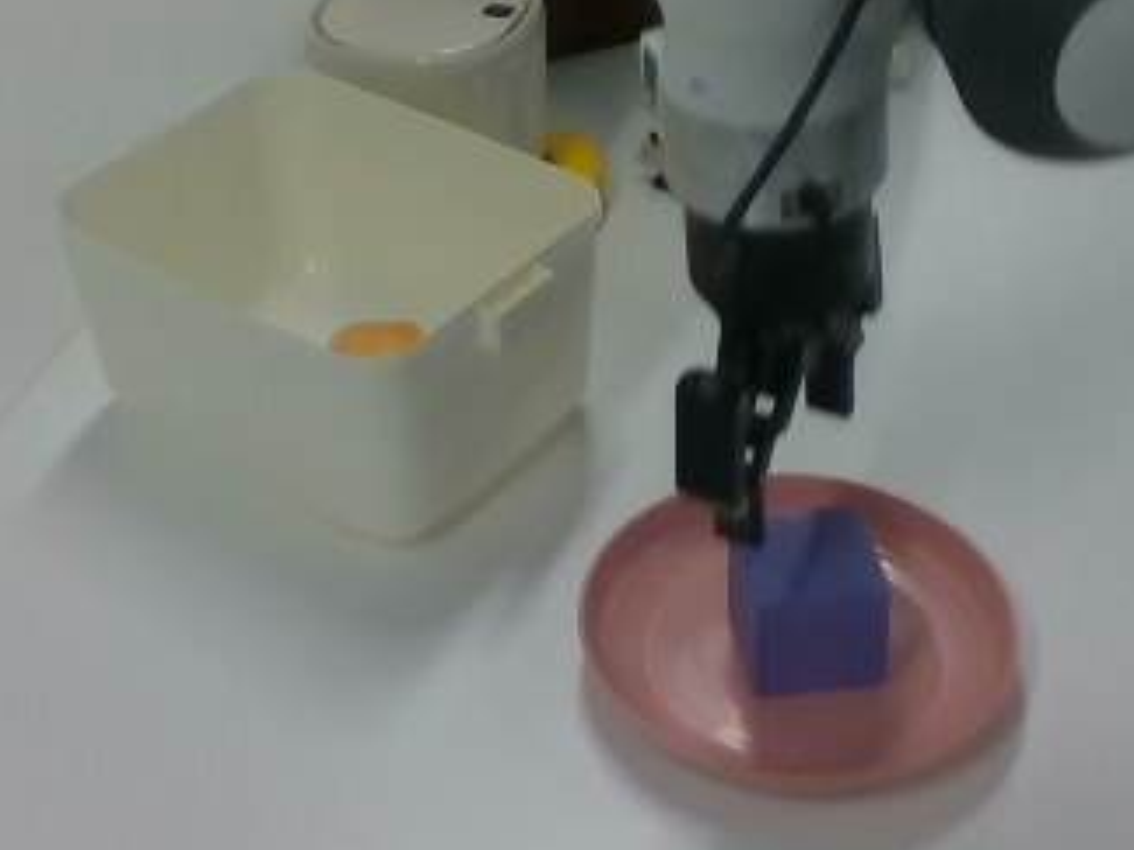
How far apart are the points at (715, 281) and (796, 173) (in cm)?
7.2
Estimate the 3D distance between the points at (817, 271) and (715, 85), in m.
0.10
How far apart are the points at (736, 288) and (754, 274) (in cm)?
1.1
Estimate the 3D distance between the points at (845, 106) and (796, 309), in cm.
9.3
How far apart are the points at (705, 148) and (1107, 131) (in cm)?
15.5
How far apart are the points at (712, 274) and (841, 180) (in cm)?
7.2
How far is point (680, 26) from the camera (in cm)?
76.3
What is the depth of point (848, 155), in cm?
78.2
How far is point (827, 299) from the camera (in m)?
0.83
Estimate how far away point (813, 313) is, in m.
0.83
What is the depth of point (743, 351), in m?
0.85
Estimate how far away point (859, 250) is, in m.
0.83
